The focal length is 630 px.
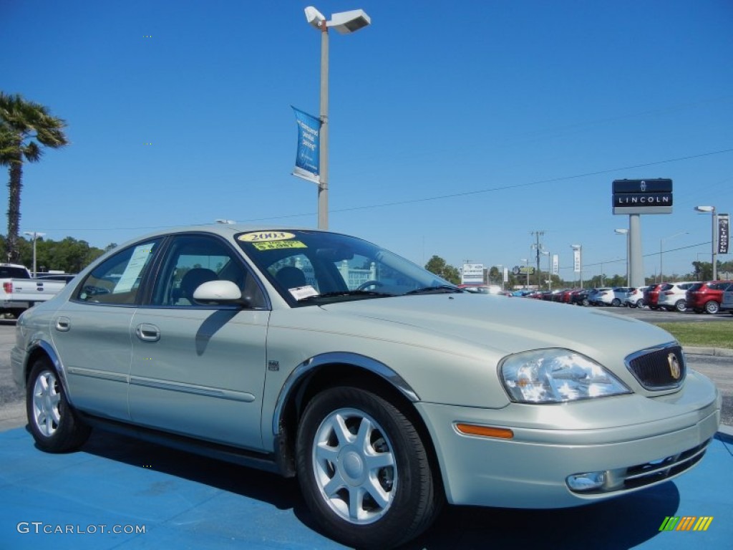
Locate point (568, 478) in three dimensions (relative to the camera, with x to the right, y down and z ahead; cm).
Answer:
(77, 77, 239)

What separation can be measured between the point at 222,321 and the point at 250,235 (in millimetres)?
634

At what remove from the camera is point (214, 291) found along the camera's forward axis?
3176 millimetres

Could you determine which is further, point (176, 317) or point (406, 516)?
point (176, 317)

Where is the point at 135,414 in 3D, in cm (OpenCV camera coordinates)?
(-139, 84, 380)

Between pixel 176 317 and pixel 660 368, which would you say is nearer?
pixel 660 368

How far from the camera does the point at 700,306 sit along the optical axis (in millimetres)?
29703

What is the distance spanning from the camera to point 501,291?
7.59 metres

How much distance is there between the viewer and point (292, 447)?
3.16m

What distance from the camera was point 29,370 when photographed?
4.73m

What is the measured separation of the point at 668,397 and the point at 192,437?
2.46 meters

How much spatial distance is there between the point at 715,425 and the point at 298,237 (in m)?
2.48

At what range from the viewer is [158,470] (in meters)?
4.09

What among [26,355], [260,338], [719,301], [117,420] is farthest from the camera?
[719,301]

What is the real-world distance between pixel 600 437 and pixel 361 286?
1.74 metres

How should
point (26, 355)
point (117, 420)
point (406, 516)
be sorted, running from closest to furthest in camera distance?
point (406, 516) < point (117, 420) < point (26, 355)

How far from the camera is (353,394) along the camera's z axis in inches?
111

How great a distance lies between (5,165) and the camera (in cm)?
2534

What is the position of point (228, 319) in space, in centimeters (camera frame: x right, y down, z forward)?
(-74, 24, 337)

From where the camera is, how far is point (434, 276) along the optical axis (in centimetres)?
444

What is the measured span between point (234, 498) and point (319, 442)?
93 centimetres

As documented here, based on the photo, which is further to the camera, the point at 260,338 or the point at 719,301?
the point at 719,301

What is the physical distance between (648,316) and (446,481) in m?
27.3
